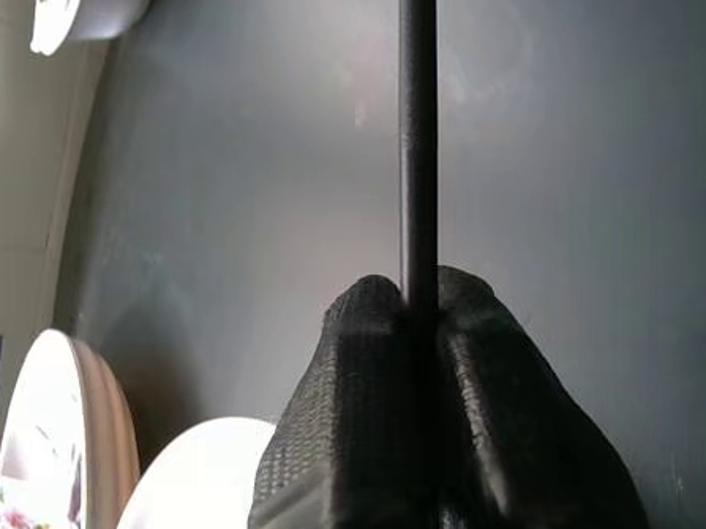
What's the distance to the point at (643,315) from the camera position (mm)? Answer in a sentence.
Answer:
The camera sees the point at (643,315) at a depth of 116 millimetres.
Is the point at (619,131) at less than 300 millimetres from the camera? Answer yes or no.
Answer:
Yes
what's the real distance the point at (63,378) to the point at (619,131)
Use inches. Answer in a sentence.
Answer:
In the real scene, the point at (63,378) and the point at (619,131) are separated by 12.6 inches, point to point.
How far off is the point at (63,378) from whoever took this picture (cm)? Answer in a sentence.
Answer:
The distance between the lens and the point at (63,378) is 34.9 centimetres.
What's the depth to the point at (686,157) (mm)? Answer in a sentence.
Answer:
The point at (686,157) appears at a camera distance of 114 millimetres.
